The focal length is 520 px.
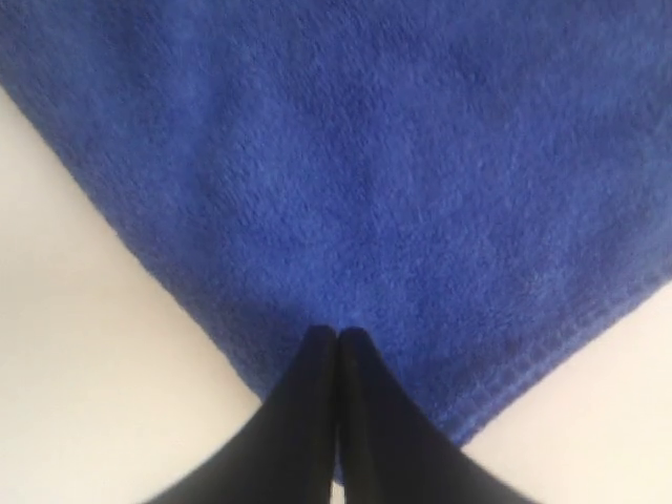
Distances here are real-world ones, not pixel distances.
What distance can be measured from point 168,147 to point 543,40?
95mm

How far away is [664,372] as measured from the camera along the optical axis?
141 millimetres

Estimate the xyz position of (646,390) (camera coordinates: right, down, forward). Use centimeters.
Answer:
(8.4, 4.3, 14.1)

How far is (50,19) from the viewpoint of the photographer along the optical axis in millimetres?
123

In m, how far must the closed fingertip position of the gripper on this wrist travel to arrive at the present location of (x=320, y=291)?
0.020

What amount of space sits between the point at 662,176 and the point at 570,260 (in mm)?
31

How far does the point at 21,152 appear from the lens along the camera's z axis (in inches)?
5.41

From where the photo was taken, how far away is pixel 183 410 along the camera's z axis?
14.7 centimetres

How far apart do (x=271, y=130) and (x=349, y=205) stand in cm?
2.7

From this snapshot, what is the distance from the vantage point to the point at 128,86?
12.6 centimetres

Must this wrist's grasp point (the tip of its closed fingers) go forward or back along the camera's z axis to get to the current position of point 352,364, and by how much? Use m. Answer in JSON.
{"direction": "back", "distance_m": 0.024}

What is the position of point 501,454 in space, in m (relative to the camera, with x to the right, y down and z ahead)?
(0.047, 0.062, 0.146)

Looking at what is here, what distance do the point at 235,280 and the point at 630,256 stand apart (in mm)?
99

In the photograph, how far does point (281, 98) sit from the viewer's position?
12.7 cm

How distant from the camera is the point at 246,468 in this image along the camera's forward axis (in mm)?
65

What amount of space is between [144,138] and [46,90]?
2.5cm

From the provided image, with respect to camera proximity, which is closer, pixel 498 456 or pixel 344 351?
pixel 344 351

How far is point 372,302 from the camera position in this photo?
0.432 ft

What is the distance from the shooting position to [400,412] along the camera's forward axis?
3.22 inches

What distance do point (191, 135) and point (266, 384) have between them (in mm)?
65

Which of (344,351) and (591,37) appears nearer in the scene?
(344,351)

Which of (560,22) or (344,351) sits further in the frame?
(560,22)

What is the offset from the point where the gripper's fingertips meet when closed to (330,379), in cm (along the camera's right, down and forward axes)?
(0.0, -0.5, -2.8)

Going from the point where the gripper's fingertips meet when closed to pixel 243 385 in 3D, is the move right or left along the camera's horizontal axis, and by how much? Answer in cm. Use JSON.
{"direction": "left", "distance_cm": 2.5}

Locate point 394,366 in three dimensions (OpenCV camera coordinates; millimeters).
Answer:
(15, 35, 132)
